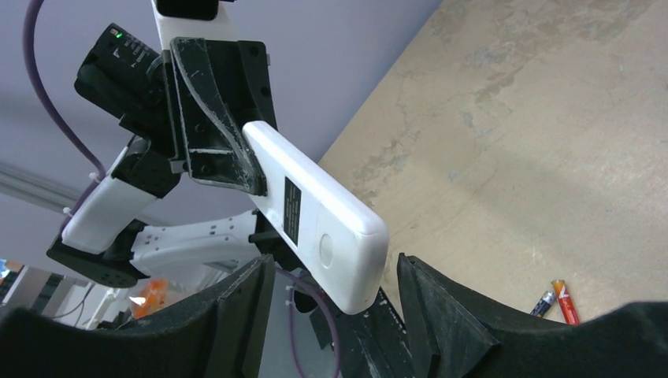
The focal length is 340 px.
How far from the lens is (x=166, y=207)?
733mm

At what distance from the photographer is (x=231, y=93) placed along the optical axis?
241 millimetres

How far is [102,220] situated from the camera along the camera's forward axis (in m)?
0.427

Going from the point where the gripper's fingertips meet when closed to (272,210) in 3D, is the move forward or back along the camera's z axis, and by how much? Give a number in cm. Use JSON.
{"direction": "forward", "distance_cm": 5.6}

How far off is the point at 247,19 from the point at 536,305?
0.625m

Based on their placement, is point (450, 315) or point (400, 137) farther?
point (400, 137)

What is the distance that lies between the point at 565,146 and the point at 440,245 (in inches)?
7.08

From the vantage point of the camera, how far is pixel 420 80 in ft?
2.048

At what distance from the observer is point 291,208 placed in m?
0.183

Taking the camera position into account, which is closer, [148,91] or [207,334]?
[207,334]

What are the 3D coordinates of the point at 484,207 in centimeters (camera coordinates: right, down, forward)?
(17.4, 1.7, 41.3)

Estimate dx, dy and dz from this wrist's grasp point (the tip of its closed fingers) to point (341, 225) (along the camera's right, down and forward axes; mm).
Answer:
(2, -12, 0)

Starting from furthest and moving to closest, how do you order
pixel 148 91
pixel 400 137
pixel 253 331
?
1. pixel 400 137
2. pixel 148 91
3. pixel 253 331

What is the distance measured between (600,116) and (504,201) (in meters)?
0.130

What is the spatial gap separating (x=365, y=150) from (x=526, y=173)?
0.317 meters

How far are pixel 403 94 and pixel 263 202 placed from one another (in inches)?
19.73

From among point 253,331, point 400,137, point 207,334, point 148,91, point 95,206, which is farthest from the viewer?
point 400,137

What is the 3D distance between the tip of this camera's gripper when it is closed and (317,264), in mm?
28

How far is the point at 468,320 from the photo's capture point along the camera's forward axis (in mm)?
69

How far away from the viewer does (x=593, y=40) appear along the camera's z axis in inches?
15.88

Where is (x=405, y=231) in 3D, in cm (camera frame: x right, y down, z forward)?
(9.3, 5.5, 49.0)

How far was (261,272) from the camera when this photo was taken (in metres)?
0.118

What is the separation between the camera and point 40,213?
2.115 ft

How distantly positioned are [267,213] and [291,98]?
0.539 metres

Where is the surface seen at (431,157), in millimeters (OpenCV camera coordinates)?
(137, -56, 518)

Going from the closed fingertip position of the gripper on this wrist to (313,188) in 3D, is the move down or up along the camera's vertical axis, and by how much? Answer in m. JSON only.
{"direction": "up", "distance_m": 0.029}

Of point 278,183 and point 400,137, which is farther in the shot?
point 400,137
